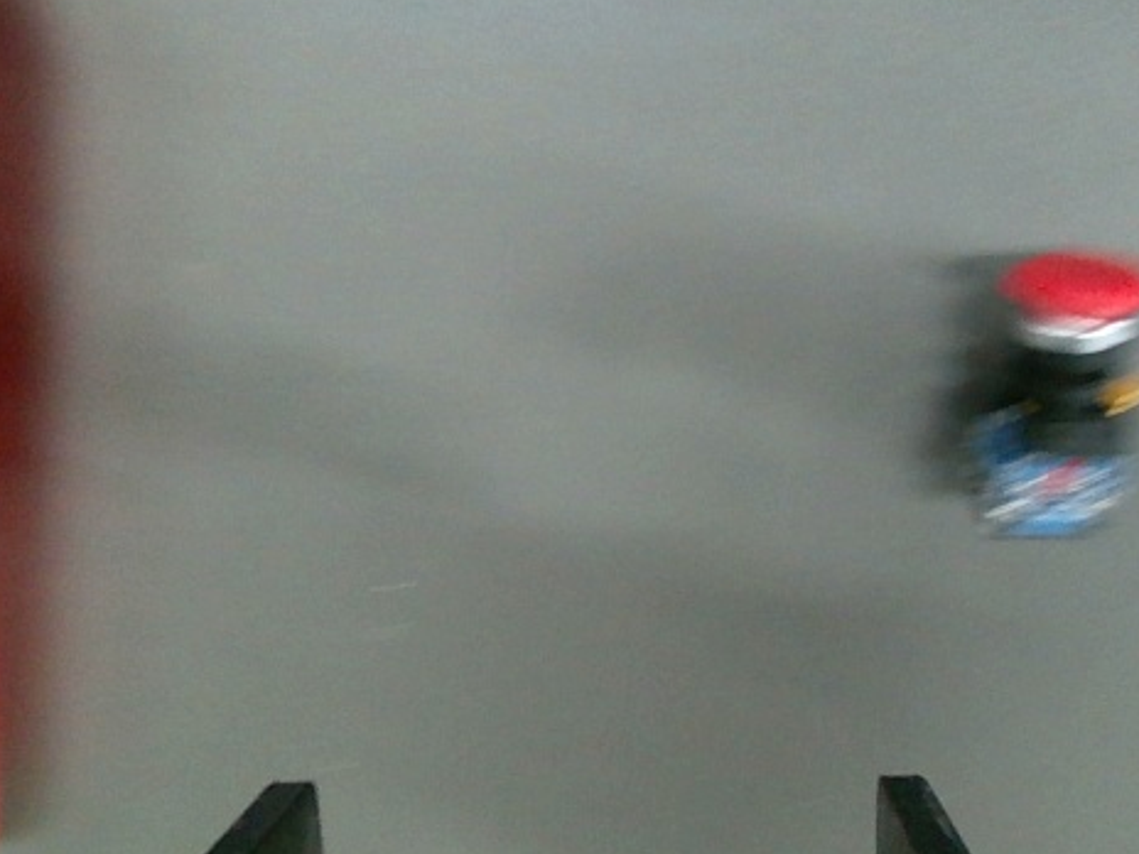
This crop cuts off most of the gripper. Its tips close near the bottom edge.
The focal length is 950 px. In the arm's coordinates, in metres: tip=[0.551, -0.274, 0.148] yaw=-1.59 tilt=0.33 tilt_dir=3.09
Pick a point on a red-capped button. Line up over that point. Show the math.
Red-capped button: at (1083, 285)
Where the gripper would land: (633, 479)
Gap right in the image: about 0.126 m
Gap up in the image: about 0.065 m
Image right, in the arm's axes = (cos(yaw), sin(yaw)) = (cos(-1.59), sin(-1.59)) = (-0.019, -1.000)
Image up, in the arm's axes = (-sin(yaw), cos(yaw)) = (1.000, -0.019)
Move = gap right * image right + gap up * image up = 0.126 * (-0.019, -1.000) + 0.065 * (1.000, -0.019) = (0.063, -0.127) m
Goal = tip + move = (0.551, -0.274) + (0.063, -0.127) = (0.614, -0.401) m
Length of the move = sqrt(0.063^2 + (-0.127)^2) = 0.142 m
Lined up before the move (within 0.02 m)? 0.142 >= 0.02, so no
